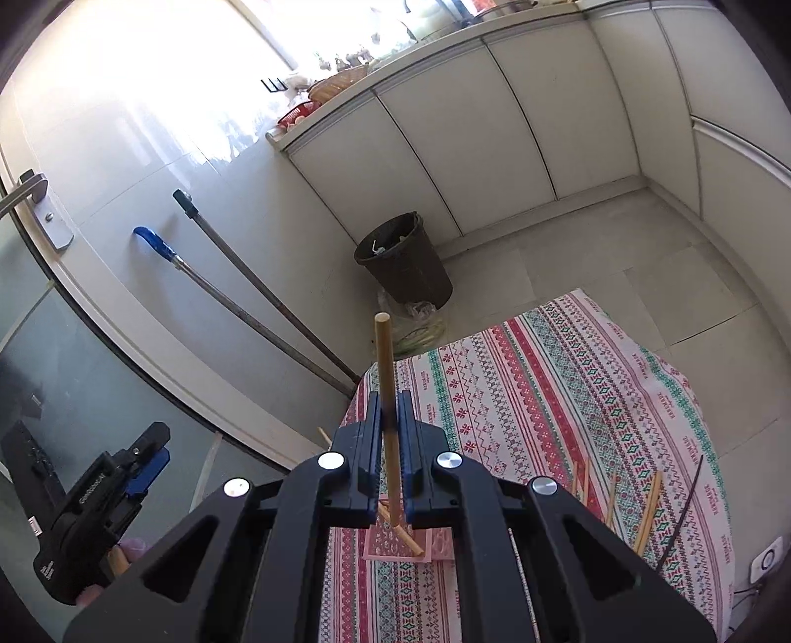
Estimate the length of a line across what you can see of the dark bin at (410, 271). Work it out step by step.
Real size ≈ 21.6 cm
Opposite edges: (377, 280), (436, 254)
Apparent size = sqrt((436 - 377)^2 + (280 - 254)^2) = 64 px
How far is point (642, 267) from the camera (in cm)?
65.8
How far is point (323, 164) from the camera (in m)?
0.985
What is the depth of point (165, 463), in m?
0.199
